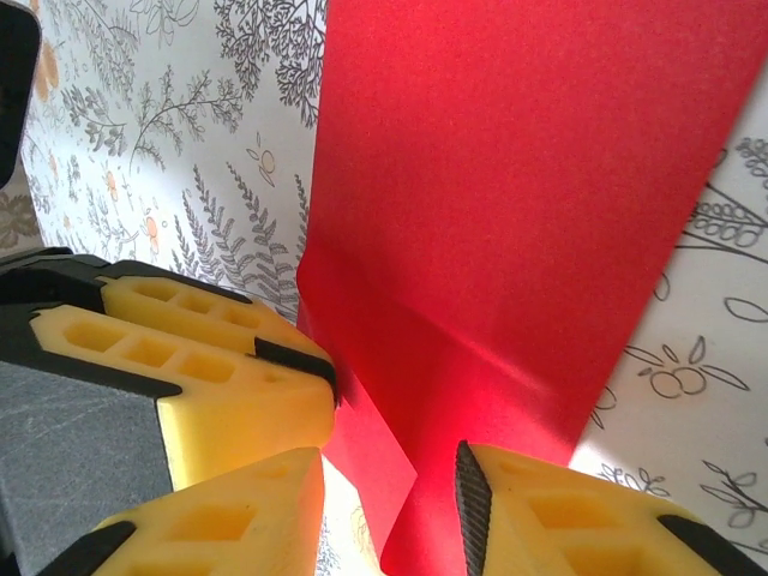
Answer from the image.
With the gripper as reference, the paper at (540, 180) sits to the right.
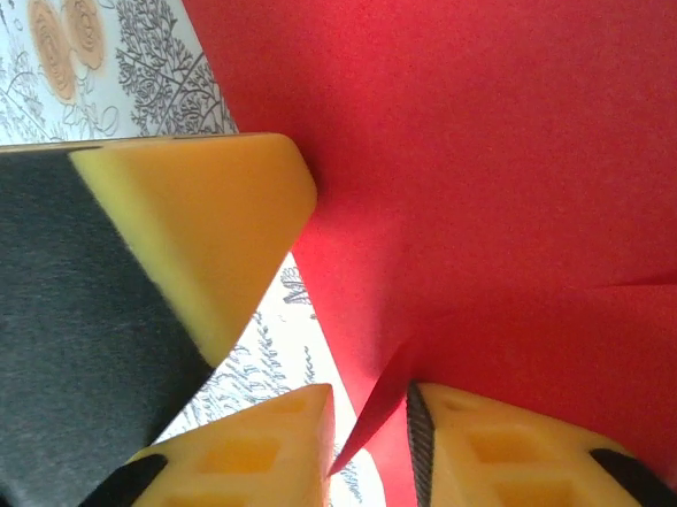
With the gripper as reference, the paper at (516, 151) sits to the right.
